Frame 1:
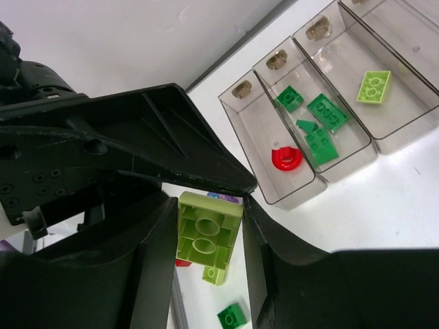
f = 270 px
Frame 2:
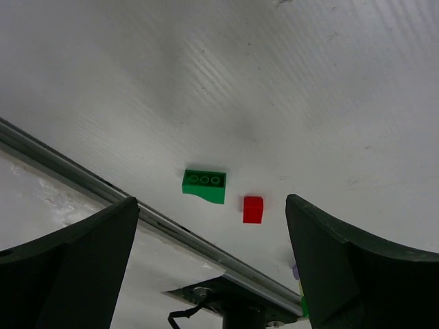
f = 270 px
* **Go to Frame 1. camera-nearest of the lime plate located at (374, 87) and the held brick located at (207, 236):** the held brick
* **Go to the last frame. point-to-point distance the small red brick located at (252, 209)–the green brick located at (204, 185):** 48 millimetres
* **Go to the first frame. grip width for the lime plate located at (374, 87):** 33 millimetres
